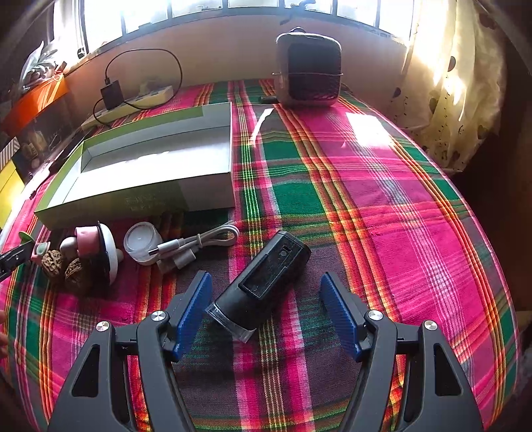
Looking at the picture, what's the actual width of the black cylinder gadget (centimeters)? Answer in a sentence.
The width of the black cylinder gadget is 2.6 centimetres.
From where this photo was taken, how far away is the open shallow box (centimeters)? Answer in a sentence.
From the lens, the open shallow box is about 14.1 centimetres away.
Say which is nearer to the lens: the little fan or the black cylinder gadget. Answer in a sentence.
In the comparison between the little fan and the black cylinder gadget, the closer to the camera is the black cylinder gadget.
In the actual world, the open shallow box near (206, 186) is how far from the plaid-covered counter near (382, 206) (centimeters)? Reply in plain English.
Straight-line distance, the open shallow box to the plaid-covered counter: 15.1 centimetres.
